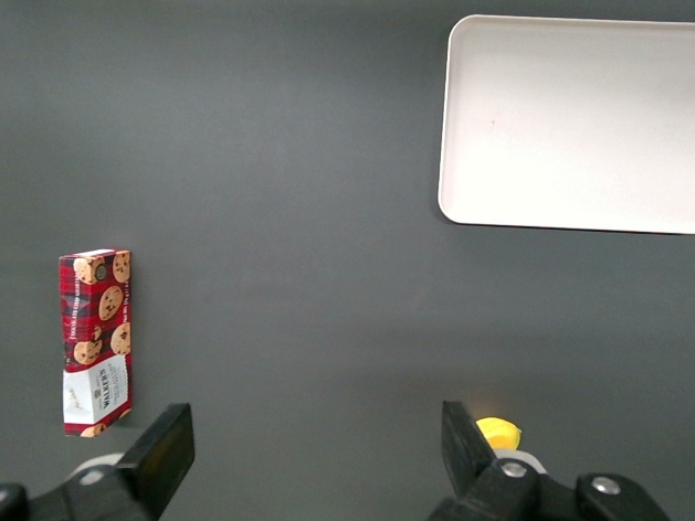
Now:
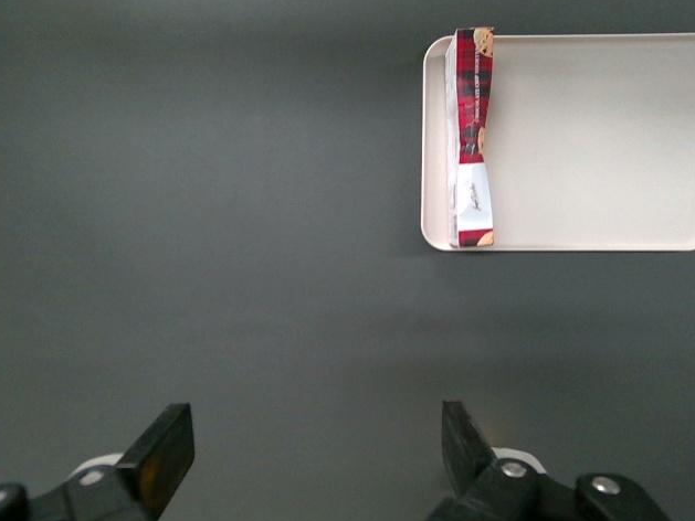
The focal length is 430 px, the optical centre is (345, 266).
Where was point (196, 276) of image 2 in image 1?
[217, 237]
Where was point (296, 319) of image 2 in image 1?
[313, 283]
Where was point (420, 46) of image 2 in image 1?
[446, 23]
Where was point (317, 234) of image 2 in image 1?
[338, 201]
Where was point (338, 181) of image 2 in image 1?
[361, 151]
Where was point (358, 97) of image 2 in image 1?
[384, 71]
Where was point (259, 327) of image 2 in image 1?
[276, 290]
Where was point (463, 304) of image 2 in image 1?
[476, 275]
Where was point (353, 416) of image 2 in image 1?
[364, 381]
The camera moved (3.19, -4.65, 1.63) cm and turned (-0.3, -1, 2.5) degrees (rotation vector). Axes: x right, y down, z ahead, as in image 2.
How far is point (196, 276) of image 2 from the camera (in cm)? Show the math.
Same point in image 1: (217, 237)
Lens distortion: small
Corrected for the turn = (217, 237) rotated by (0.3, 1, -2.5) degrees = (224, 240)
Shift in y = 240 − 276 = -36 px
Pixels from centre = 240 − 266 = -26 px
Depth = (focal length × move down − pixels from centre × move ahead) / shift = (430 × (-4.65) − (-26) × 1.63) / (-36) = (-1999.5 − (-42.38)) / (-36) = -1957.12 / (-36) = 54.4 cm
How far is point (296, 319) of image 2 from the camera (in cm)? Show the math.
Same point in image 1: (313, 283)
Lens distortion: small
Corrected for the turn = (313, 283) rotated by (0.3, 1, -2.5) degrees = (321, 282)
Shift in y = 282 − 319 = -37 px
Pixels from centre = 282 − 266 = 16 px
Depth = (focal length × move down − pixels from centre × move ahead) / shift = (430 × (-4.65) − 16 × 1.63) / (-37) = (-1999.5 − 26.08) / (-37) = -2025.58 / (-37) = 54.7 cm
